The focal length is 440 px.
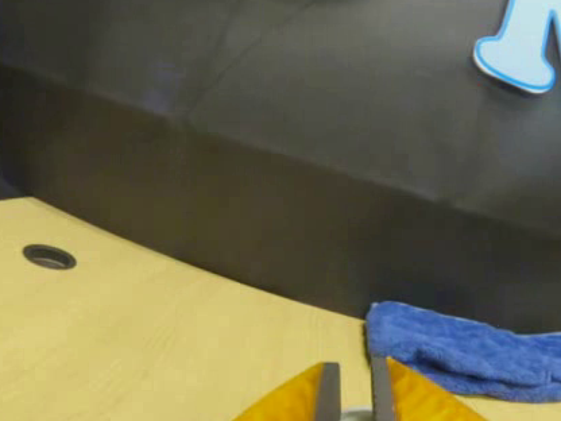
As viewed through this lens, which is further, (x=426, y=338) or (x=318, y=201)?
(x=318, y=201)

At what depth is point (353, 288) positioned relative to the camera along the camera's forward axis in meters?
0.539

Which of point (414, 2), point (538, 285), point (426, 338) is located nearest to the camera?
point (426, 338)

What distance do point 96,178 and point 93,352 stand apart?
0.327 m

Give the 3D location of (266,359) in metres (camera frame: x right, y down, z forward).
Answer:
(-0.016, 0.150, 0.363)

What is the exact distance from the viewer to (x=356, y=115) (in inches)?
19.80

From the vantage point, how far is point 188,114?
1.678 ft

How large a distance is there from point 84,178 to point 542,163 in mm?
622

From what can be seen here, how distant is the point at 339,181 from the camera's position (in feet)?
1.694

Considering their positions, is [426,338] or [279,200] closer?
[426,338]

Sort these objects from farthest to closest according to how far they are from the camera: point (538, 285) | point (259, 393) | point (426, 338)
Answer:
point (538, 285)
point (426, 338)
point (259, 393)

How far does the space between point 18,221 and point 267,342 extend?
346 mm

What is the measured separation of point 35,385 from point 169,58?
439 mm

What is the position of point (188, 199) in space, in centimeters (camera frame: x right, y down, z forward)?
(-11.7, -1.5, 53.5)

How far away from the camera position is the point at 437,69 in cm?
48.9

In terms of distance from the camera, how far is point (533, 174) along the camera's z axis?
49.8 centimetres

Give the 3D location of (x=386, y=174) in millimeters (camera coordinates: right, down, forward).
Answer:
(129, -49, 511)

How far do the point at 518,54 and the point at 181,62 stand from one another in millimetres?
446

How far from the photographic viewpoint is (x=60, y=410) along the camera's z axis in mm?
205

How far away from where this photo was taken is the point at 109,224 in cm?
55.9

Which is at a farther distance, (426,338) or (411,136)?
(411,136)

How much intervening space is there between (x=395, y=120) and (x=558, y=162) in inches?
9.57

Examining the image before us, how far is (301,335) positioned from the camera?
44.0cm
